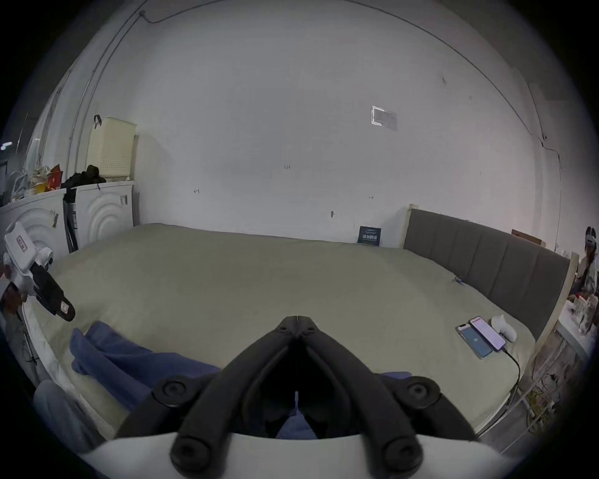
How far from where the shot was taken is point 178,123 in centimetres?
96.5

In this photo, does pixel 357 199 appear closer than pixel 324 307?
No

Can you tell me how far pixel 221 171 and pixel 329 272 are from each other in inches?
38.60

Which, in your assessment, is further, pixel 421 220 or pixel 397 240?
pixel 397 240

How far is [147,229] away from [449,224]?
191.4 centimetres

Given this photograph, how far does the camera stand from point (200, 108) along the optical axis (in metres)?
0.949

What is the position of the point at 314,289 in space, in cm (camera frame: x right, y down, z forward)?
(4.7, 15.8, 55.3)

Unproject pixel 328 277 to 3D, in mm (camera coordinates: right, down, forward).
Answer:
(108, 141, 644)

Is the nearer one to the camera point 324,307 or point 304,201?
point 324,307

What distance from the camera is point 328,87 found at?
96.1 centimetres

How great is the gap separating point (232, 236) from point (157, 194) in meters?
0.798

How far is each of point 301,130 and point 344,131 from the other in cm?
29.7

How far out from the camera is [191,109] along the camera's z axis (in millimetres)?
940

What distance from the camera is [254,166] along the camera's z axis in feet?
3.622

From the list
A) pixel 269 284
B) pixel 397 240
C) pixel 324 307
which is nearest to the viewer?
pixel 324 307

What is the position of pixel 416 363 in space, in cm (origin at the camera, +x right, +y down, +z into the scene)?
(25.1, 26.6, 26.6)

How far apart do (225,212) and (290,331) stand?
48.23 inches

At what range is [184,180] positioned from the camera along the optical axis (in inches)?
42.94

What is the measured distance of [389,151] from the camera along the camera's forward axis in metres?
1.106

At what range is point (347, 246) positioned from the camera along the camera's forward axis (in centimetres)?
111.5

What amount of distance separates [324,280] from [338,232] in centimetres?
68.4

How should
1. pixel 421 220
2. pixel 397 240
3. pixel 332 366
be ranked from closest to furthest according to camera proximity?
pixel 332 366 → pixel 421 220 → pixel 397 240

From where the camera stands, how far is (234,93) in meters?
0.939
